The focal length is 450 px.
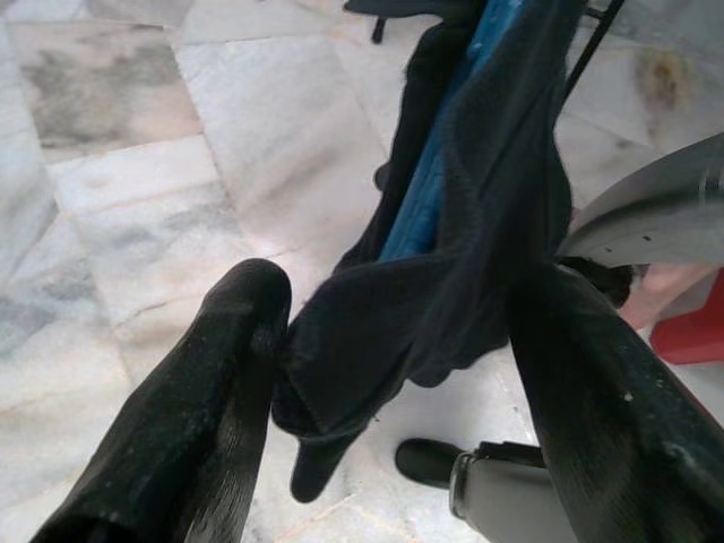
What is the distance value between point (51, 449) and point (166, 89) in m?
0.696

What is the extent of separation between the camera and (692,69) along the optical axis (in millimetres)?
972

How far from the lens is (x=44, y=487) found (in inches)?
27.88

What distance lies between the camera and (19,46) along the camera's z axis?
0.946m

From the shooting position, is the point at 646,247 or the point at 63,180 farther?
the point at 63,180

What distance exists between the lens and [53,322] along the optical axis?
783mm

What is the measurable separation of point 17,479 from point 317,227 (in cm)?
63.0

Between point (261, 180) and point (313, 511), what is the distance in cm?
58.5

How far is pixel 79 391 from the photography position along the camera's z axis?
2.465 ft

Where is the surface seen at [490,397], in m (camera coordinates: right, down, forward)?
(0.202, 0.201, 0.746)

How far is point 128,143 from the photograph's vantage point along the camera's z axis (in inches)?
34.86

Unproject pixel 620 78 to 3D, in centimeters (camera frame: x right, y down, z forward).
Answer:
(54.0, -42.0, 96.5)

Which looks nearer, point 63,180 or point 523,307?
point 523,307

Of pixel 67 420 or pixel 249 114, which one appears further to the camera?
pixel 249 114

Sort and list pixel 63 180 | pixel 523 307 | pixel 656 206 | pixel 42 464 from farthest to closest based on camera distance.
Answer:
pixel 63 180 > pixel 42 464 > pixel 656 206 > pixel 523 307

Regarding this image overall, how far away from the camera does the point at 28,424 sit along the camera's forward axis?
0.735 meters

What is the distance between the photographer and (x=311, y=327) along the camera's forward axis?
0.273ft

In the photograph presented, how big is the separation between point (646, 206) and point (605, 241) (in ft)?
0.197

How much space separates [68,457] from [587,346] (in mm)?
877

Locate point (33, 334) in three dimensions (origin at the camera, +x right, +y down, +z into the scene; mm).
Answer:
(-578, 102, 777)

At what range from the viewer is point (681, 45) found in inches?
38.88

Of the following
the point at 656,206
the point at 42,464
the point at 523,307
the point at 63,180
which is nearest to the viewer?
the point at 523,307

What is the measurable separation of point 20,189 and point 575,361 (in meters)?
1.063
